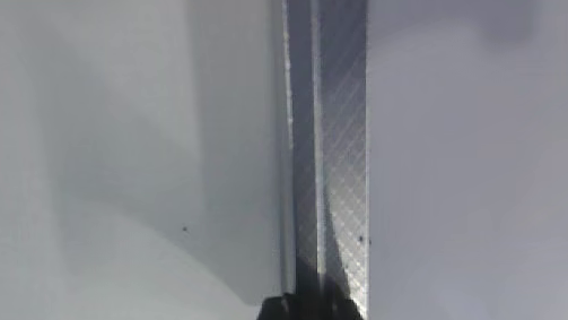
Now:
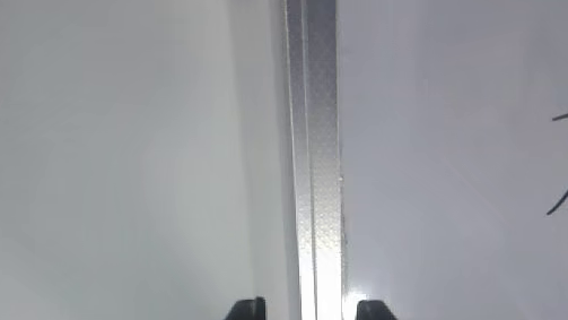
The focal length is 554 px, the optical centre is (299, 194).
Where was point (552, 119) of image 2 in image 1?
out of view
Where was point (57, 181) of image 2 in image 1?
out of view
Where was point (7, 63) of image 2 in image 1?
out of view
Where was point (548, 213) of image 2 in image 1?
out of view
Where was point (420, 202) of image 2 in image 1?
out of view
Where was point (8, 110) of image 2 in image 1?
out of view
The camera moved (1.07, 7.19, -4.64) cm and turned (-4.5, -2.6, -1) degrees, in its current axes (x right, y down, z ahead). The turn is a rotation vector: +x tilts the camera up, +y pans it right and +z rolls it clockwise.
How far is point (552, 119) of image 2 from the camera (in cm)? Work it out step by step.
In image 1: out of view, so can't triangulate
Depth ≈ 17.2 cm
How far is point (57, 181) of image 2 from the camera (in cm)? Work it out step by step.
In image 1: out of view, so can't triangulate
Depth ≈ 15.8 cm
